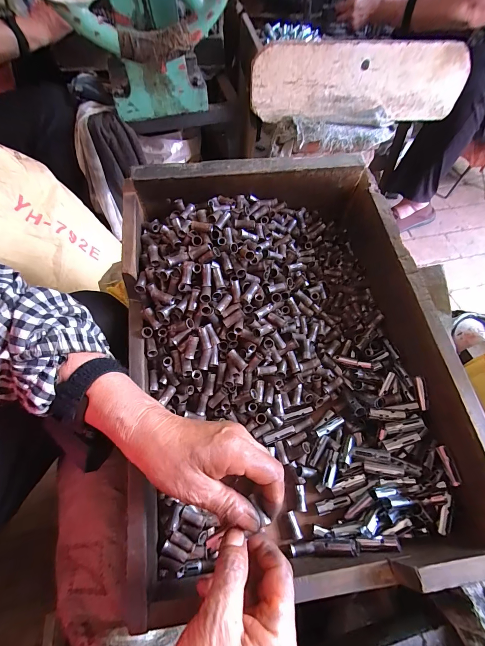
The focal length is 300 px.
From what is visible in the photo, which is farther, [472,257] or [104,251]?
[472,257]

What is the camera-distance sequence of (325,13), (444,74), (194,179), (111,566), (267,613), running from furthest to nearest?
(325,13) > (444,74) > (194,179) > (111,566) > (267,613)

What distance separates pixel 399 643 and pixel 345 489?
4.55 inches

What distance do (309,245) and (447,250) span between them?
87.5 cm

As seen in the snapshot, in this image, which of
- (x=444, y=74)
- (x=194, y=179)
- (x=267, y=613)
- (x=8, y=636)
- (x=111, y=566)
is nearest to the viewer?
(x=267, y=613)

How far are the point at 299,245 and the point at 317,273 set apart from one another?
0.173ft

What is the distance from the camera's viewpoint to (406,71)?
678 millimetres

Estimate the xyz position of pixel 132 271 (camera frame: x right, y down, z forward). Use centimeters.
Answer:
(-12.3, -5.7, 33.7)

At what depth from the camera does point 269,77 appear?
66.7 centimetres

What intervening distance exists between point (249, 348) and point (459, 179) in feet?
4.244

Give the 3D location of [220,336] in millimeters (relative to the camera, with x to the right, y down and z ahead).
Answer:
(-25, 15, 338)

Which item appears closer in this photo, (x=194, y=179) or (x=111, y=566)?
(x=111, y=566)

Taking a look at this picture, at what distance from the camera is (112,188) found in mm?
798

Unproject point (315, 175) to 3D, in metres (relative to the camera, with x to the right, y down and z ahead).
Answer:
(0.095, -0.194, 0.395)

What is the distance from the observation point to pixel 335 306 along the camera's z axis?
0.417 m

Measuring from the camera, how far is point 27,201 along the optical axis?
0.558 m

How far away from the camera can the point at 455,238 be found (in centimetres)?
106.5

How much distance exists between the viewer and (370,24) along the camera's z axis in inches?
35.43

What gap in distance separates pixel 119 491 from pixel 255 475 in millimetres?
184

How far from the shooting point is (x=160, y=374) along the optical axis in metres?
0.349

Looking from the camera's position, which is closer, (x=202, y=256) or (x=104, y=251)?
(x=202, y=256)

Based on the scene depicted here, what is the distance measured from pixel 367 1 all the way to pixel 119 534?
1295 mm

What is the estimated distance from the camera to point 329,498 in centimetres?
32.0
